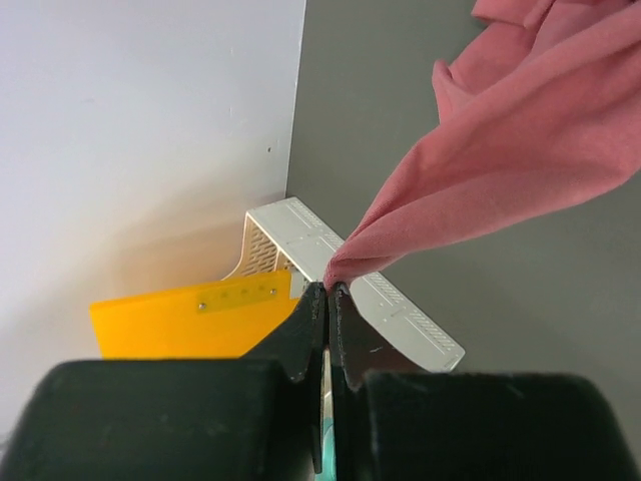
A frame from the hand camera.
- depth reading for the spot at (300, 364): 0.07 m
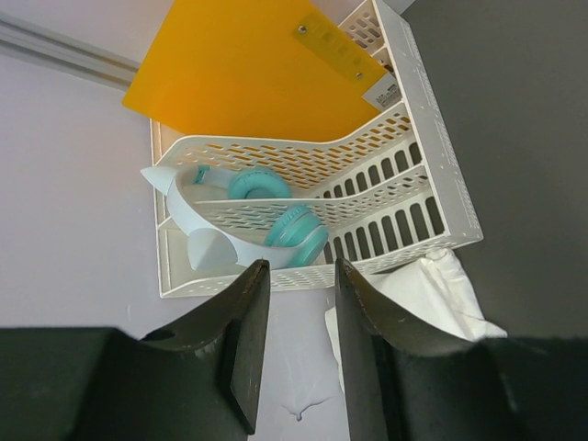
- depth reading for the spot at (516, 74): 0.40 m
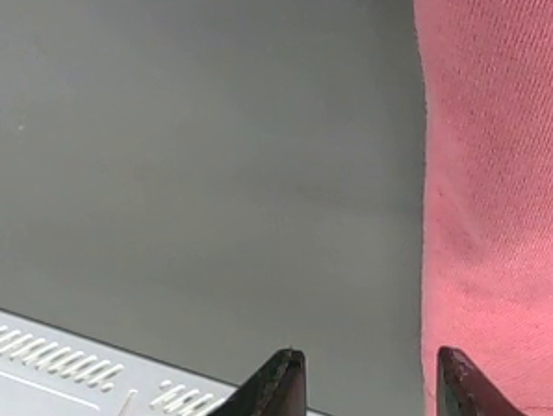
- depth reading for the spot at (316, 90): 0.16 m
